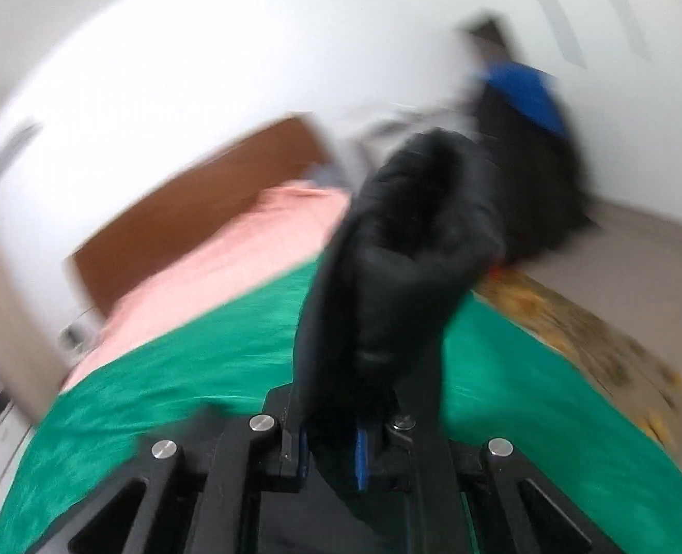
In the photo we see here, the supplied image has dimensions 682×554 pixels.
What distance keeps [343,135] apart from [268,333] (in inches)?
59.30

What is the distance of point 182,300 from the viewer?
4.355ft

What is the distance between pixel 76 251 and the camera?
1586 mm

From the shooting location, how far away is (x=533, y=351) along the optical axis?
381 mm

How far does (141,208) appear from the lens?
160.6 cm

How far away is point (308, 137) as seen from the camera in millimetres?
1683

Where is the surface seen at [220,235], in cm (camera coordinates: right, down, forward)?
(-64.2, -22.4, 159.7)

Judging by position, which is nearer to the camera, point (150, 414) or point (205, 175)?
point (150, 414)

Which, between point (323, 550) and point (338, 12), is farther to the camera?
point (338, 12)

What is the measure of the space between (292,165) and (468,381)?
1599 millimetres

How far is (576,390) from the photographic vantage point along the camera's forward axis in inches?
11.75

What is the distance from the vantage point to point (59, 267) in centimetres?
160.3

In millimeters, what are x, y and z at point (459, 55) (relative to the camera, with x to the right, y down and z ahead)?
(892, -1633, 1790)

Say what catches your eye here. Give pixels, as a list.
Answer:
- black jacket (406,254)

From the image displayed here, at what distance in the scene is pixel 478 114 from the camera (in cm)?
116.4

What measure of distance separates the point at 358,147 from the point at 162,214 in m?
1.233

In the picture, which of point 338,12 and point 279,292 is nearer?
point 279,292

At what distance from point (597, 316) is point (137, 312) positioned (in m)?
2.082
